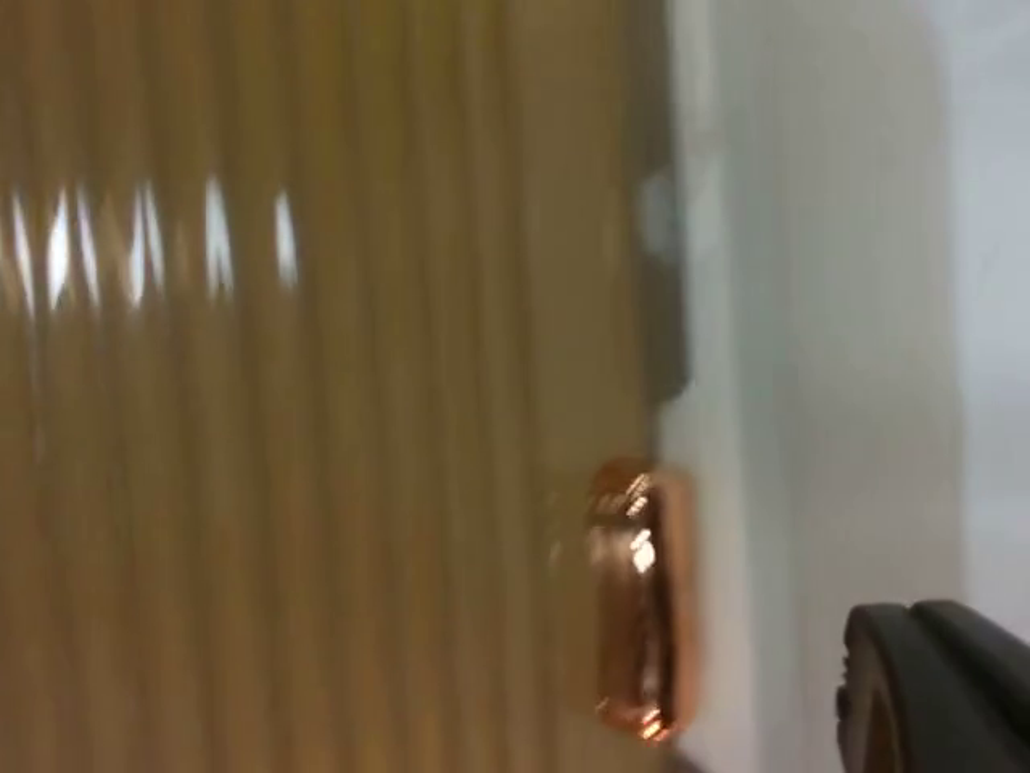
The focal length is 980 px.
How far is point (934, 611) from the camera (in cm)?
11.4
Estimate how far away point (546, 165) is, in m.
0.165
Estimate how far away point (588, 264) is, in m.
0.167
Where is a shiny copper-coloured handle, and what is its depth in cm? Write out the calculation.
Pixel: (638, 519)
Opposite edges: (597, 601), (689, 599)
Size in the image = sqrt((689 - 597)^2 + (601 - 599)^2) = 92 px
Real size ≈ 1.5 cm
Distance = focal length * real size / size in the image = 980 * 1.5 / 92 = 16.0 cm
